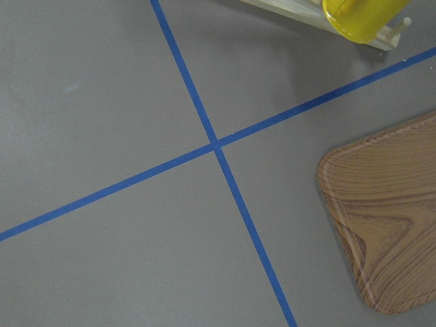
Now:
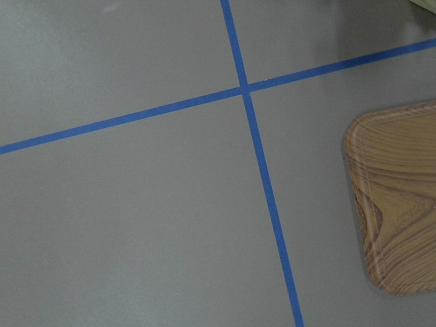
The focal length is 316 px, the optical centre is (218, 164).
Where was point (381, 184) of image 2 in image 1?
[358, 214]
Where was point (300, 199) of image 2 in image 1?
[286, 240]
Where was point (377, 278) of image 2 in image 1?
[371, 303]
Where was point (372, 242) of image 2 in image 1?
[361, 269]
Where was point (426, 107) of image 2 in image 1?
[384, 136]
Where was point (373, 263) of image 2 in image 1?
[365, 289]
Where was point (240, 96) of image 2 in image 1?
[212, 152]
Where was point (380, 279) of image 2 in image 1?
[374, 303]
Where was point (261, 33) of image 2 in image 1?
[221, 90]
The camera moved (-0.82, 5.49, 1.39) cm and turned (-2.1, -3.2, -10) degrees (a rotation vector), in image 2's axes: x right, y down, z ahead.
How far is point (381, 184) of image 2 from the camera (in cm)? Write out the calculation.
Same point in image 1: (358, 214)
Lens distortion: small
With the camera's turn undone = (358, 214) rotated by (2.1, 3.2, 10) degrees = (368, 229)
Disparity in y = 229 - 184 = 45 px
Pixels from centre = 229 - 164 = 65 px
Depth = (focal length * move down - pixels from centre * move ahead) / disparity = (316 * 5.49 - 65 * 1.39) / 45 = (1734.84 - 90.35) / 45 = 1644.49 / 45 = 36.5 cm
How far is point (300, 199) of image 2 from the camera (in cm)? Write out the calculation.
Same point in image 1: (286, 240)
Lens distortion: small
With the camera's turn undone = (286, 240) rotated by (2.1, 3.2, 10) degrees = (291, 241)
Disparity in y = 241 - 199 = 42 px
Pixels from centre = 241 - 164 = 77 px
Depth = (focal length * move down - pixels from centre * move ahead) / disparity = (316 * 5.49 - 77 * 1.39) / 42 = (1734.84 - 107.03) / 42 = 1627.81 / 42 = 38.8 cm
